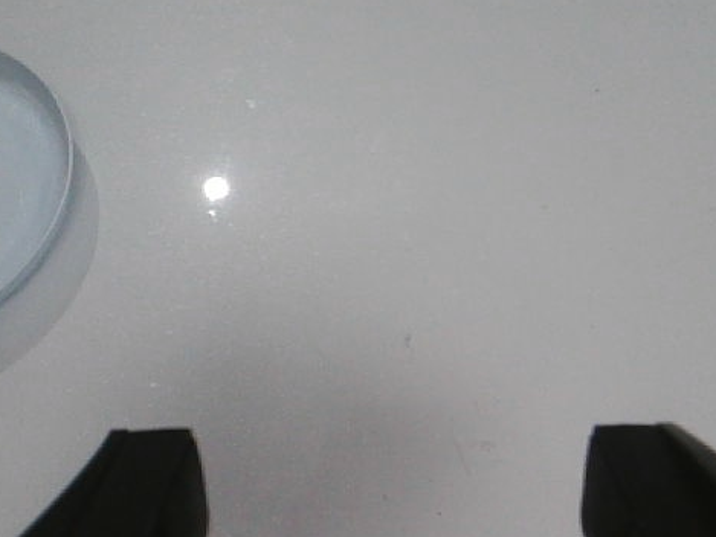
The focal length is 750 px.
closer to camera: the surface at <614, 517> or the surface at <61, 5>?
The surface at <614, 517>.
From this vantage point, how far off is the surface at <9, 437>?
0.351 m.
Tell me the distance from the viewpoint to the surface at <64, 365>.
0.365 m.
